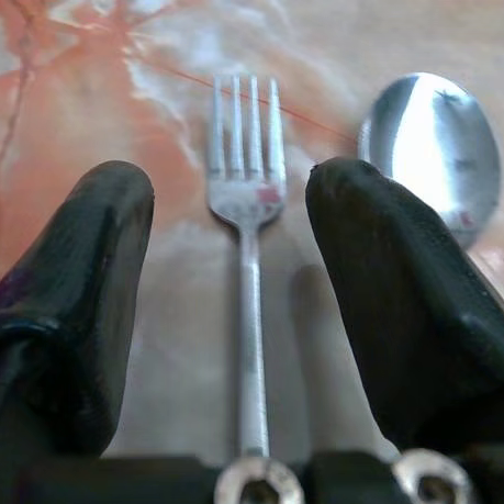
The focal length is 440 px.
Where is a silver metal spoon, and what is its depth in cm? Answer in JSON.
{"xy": [433, 148], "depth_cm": 11.9}
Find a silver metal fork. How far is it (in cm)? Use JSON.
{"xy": [247, 275], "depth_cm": 11.2}
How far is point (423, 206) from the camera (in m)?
0.07
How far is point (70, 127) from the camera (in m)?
0.15
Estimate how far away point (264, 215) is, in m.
0.12
